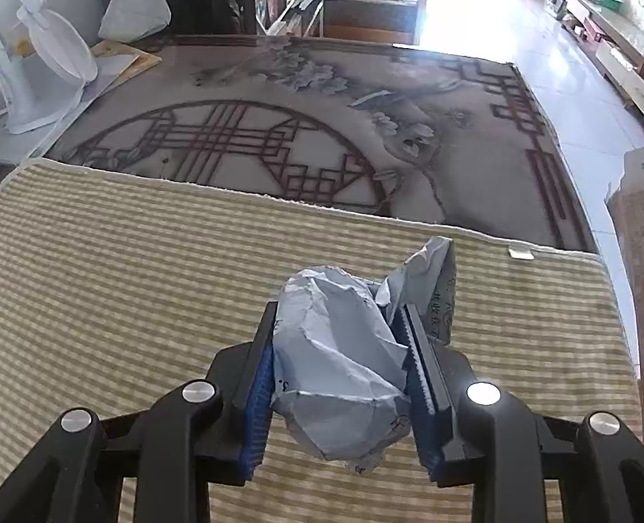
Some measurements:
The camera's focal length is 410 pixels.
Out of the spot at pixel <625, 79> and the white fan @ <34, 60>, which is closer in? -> white fan @ <34, 60>
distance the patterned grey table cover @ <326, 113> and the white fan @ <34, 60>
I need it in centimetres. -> 47
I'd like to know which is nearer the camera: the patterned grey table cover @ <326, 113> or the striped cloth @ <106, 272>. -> striped cloth
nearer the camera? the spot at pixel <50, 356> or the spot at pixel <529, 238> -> spot at pixel <50, 356>
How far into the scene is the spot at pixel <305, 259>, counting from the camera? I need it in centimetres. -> 37
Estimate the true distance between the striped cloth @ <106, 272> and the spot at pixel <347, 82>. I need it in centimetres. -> 43
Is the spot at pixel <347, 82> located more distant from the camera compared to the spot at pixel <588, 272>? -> yep
